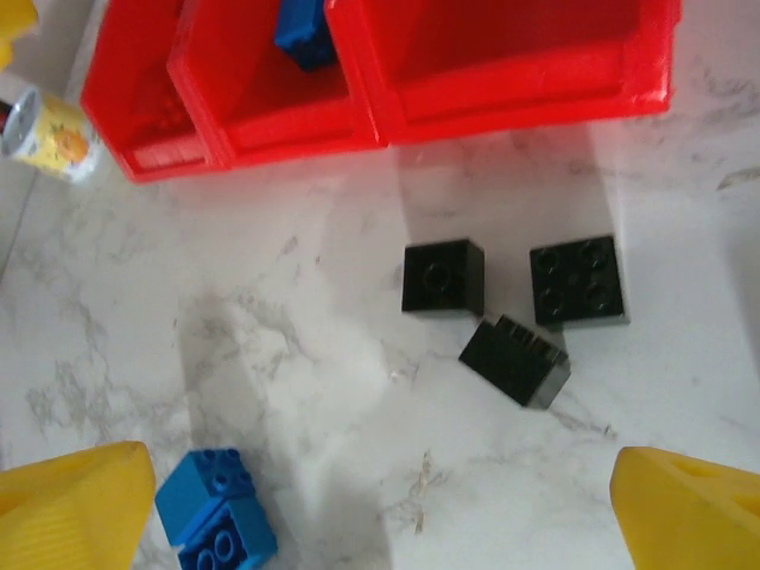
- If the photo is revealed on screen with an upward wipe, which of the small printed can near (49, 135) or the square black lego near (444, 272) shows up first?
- the square black lego
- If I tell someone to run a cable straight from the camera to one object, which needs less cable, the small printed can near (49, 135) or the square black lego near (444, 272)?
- the square black lego
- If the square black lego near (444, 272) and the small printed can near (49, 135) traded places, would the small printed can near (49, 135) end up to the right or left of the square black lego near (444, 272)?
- right
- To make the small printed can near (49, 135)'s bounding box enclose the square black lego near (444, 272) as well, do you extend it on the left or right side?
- right
